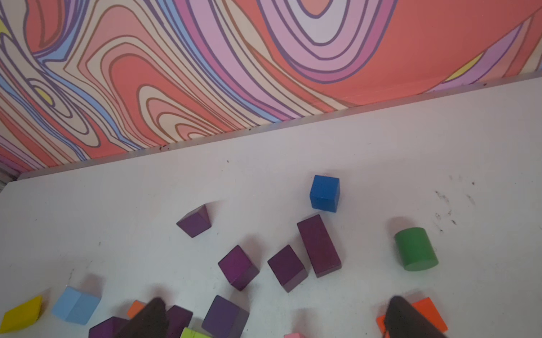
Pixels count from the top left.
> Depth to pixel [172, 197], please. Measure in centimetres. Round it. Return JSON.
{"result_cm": 39}
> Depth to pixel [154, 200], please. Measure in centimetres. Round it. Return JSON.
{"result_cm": 40}
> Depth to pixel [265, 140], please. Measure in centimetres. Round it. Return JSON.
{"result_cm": 41}
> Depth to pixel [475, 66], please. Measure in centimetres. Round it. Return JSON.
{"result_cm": 36}
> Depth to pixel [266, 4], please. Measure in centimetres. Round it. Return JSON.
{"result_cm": 32}
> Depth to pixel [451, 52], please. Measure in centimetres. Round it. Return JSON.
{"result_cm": 35}
